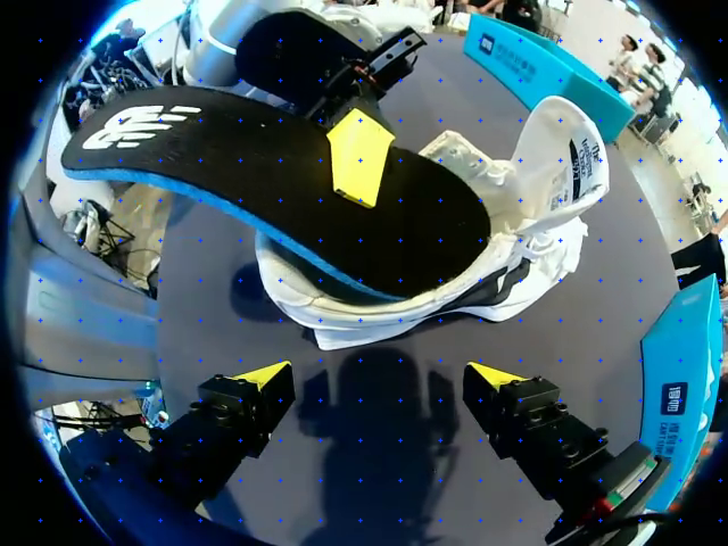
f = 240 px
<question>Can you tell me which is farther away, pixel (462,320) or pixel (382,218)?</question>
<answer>pixel (462,320)</answer>
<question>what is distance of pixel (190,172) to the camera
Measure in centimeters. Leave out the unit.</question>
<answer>5.2</answer>
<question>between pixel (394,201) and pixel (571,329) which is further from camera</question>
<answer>pixel (571,329)</answer>
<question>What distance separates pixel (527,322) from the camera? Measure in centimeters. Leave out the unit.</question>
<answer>19.9</answer>
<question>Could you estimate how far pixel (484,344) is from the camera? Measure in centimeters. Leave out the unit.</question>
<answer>19.4</answer>
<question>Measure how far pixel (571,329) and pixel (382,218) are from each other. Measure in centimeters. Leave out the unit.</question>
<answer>24.3</answer>
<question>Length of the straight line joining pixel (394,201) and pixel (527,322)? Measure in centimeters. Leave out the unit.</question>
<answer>18.5</answer>
